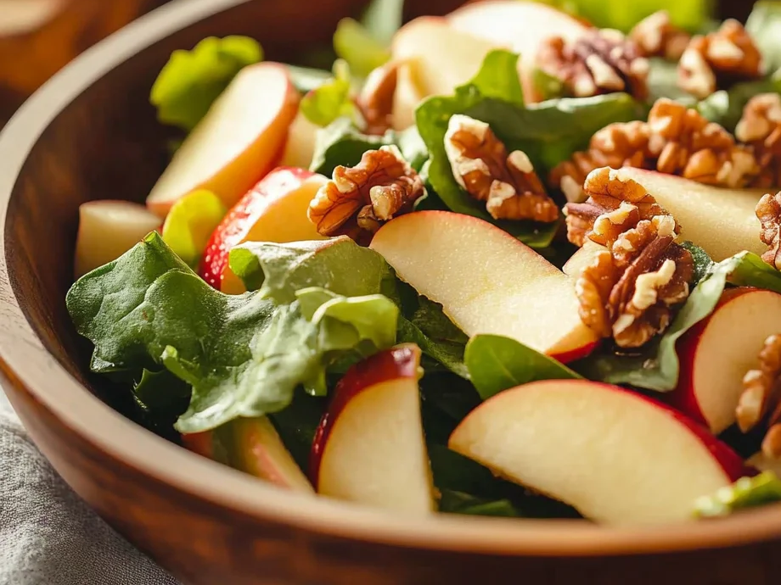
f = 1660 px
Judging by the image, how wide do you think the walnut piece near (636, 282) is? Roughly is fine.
2 centimeters.

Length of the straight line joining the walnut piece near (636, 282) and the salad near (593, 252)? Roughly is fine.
2 centimeters.

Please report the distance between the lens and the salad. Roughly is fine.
39 centimeters.

